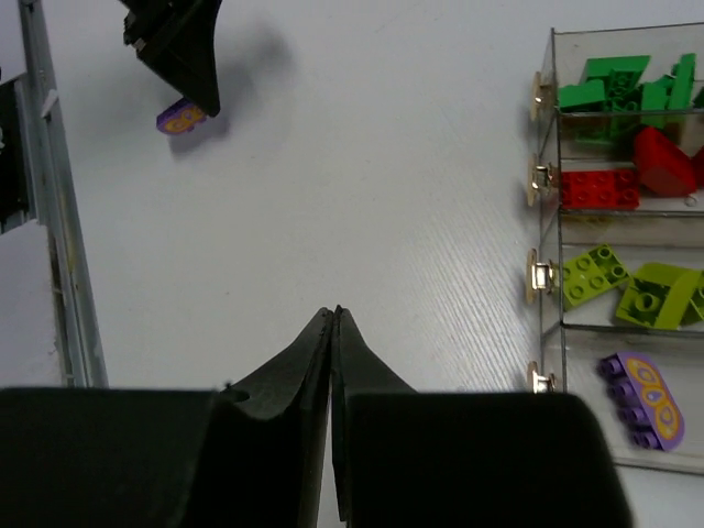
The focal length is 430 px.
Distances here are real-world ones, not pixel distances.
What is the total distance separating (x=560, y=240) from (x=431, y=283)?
4.28 inches

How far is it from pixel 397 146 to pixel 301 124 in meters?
0.105

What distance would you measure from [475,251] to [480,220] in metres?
0.028

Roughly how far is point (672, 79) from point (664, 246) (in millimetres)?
138

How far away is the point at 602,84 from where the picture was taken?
0.331 meters

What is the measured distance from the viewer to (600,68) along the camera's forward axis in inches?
13.92

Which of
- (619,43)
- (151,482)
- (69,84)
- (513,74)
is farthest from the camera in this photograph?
(69,84)

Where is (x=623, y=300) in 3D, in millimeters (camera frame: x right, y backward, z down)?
(196, -309, 22)

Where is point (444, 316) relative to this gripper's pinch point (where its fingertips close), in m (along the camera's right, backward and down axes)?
(0.081, -0.199, 0.020)

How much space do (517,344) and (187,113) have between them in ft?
1.242

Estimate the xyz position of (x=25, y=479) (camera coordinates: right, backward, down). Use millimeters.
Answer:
(-23, -30, 15)

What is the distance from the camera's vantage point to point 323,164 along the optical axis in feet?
1.380

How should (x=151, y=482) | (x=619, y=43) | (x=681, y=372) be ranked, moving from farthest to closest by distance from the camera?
1. (x=619, y=43)
2. (x=681, y=372)
3. (x=151, y=482)

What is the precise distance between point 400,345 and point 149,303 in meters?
0.245

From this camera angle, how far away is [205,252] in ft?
1.368

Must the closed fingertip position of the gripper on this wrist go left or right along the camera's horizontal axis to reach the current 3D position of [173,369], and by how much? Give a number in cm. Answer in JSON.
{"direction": "left", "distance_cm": 15.4}

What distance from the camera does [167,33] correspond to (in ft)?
1.177

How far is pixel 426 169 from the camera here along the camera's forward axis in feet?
1.296

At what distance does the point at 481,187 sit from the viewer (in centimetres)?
37.8

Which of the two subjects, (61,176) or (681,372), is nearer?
(681,372)

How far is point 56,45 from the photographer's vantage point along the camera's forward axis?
1.890ft

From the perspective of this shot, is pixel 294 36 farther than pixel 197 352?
Yes

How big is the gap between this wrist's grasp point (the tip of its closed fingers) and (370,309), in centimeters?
21.6

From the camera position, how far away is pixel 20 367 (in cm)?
41.5

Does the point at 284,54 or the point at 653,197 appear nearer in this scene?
the point at 653,197

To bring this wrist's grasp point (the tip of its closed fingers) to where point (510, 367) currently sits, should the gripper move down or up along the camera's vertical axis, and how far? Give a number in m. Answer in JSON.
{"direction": "down", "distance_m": 0.057}

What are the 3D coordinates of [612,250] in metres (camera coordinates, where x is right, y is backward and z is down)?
(0.194, -0.320, -0.015)
